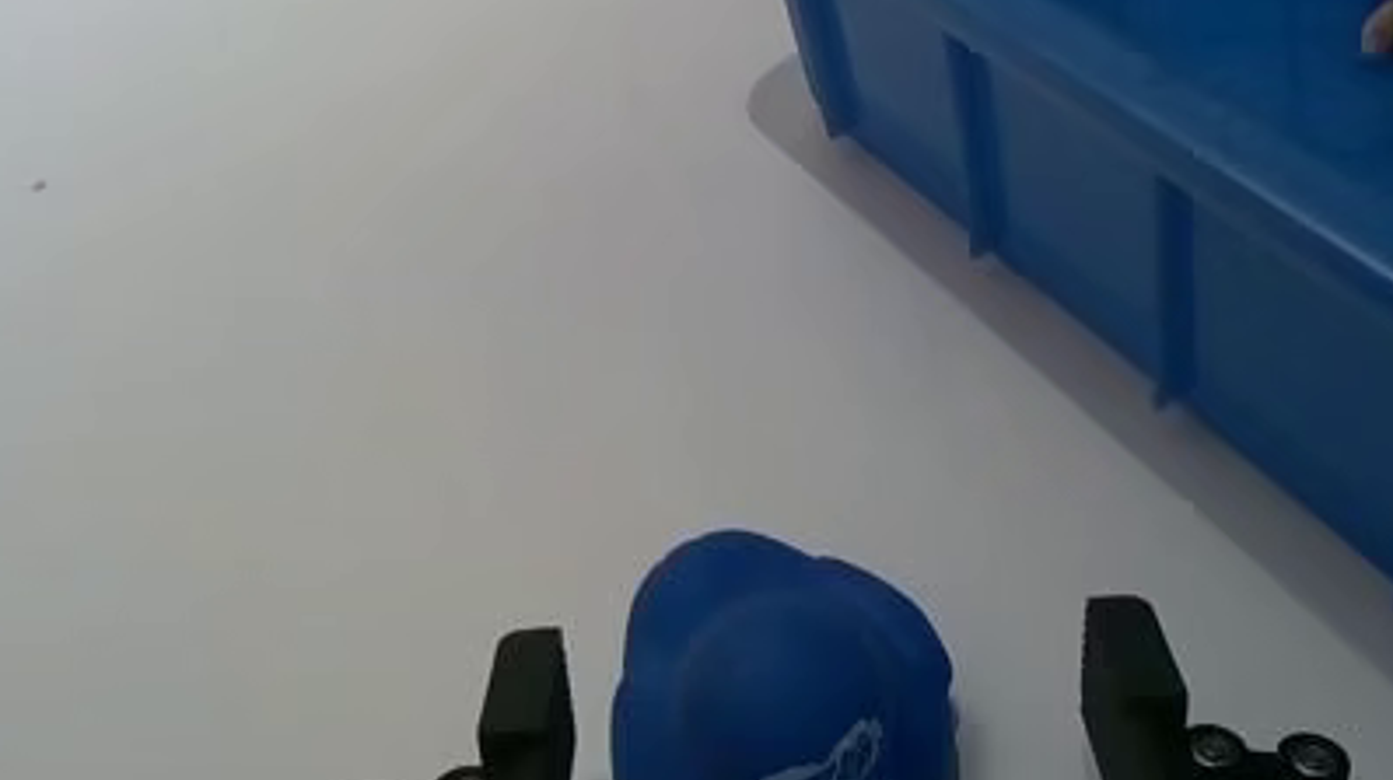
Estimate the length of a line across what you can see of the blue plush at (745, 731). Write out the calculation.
Physical size ≈ 4.2 cm
Opposite edges: (610, 731), (957, 731)
Size in pixels = 957 - 610 = 347 px
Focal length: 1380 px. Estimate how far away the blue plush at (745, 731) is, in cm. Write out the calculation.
Depth = focal length * physical size / size in pixels = 1380 * 4.2 / 347 = 16.7 cm
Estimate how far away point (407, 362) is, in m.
0.248
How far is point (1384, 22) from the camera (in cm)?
25.3
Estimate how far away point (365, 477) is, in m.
0.230
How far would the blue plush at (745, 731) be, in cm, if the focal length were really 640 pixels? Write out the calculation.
Depth = focal length * physical size / size in pixels = 640 * 4.2 / 347 = 7.7 cm
